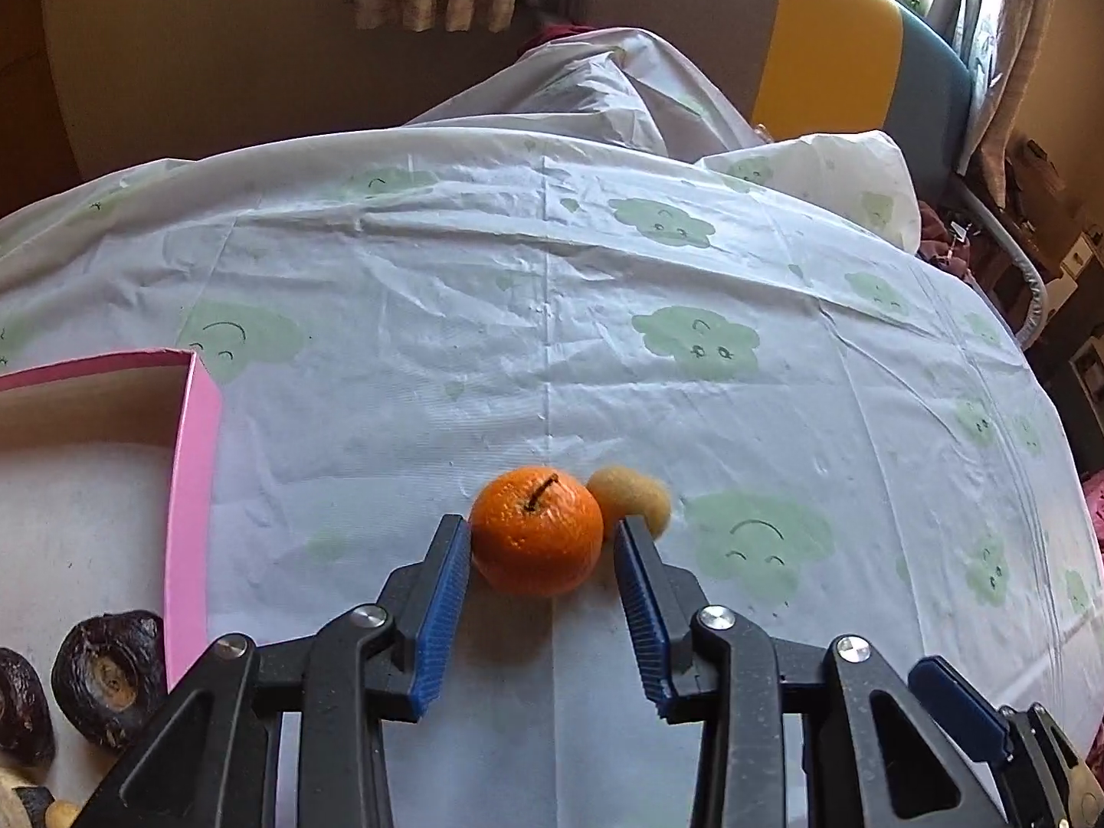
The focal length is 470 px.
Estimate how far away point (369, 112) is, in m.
0.82
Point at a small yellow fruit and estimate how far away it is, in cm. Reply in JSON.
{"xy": [621, 491], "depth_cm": 13.9}
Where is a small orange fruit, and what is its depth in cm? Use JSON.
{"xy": [536, 525], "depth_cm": 12.0}
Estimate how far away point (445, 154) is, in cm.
25.5
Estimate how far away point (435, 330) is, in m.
0.19
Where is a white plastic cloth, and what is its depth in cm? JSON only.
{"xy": [413, 315], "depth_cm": 18.9}
